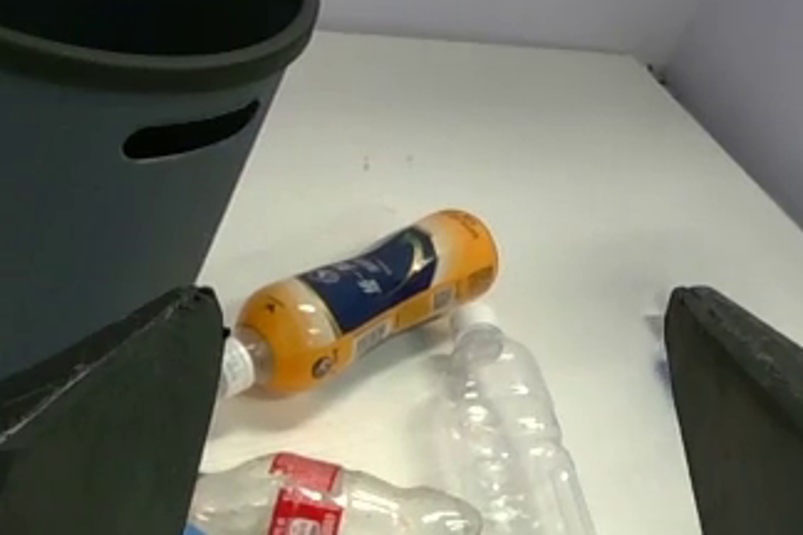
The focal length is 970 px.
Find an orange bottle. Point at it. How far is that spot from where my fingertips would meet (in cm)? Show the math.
Where the fingertips would meet: pixel (439, 303), depth: about 14.9 cm
Orange bottle: pixel (308, 325), depth: about 51.7 cm
Ahead = object depth - fingertip depth = 51.7 - 14.9 = 36.8 cm
Right of the fingertips: about -8.4 cm
Down from the fingertips: about 5.2 cm
Straight-line distance = sqrt(ahead^2 + right^2 + down^2) = sqrt(36.8^2 + (-8.4)^2 + 5.2^2) = 38.1 cm
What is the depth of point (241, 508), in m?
0.439
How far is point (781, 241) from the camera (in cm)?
93.0
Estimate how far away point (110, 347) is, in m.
0.113
